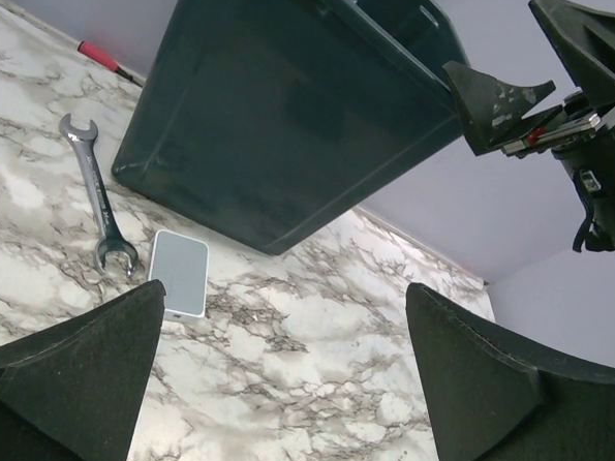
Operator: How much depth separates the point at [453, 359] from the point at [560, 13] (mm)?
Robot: 145 mm.
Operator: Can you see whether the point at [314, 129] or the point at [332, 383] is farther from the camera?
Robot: The point at [332, 383].
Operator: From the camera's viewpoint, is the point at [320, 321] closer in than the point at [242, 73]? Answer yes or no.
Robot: No.
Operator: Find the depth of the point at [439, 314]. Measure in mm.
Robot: 114 mm.
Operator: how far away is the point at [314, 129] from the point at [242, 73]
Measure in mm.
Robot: 87 mm.
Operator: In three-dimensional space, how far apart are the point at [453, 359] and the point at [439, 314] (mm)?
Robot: 14 mm.
